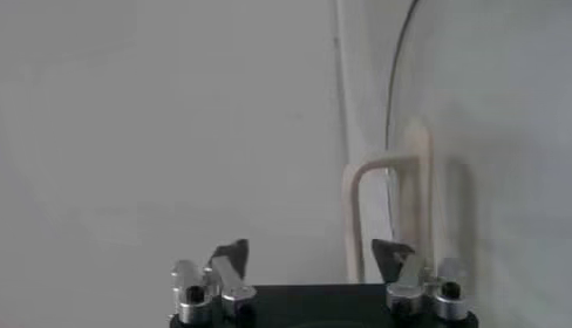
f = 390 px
- i need the depth for pixel 490,217
- around 19.7 cm
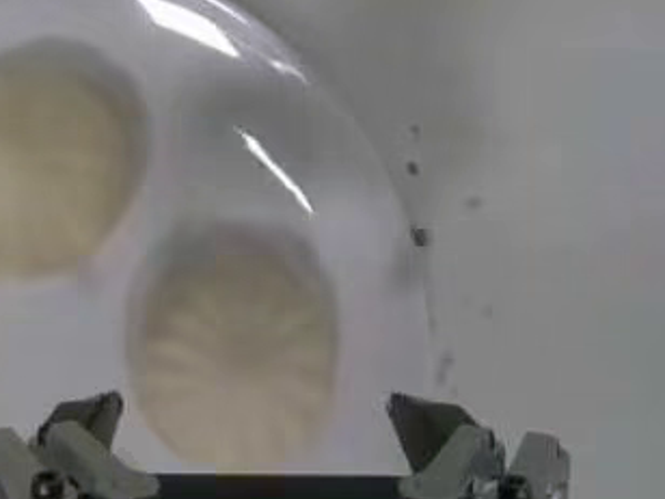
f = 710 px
- i need the depth for pixel 616,456
- around 32.1 cm
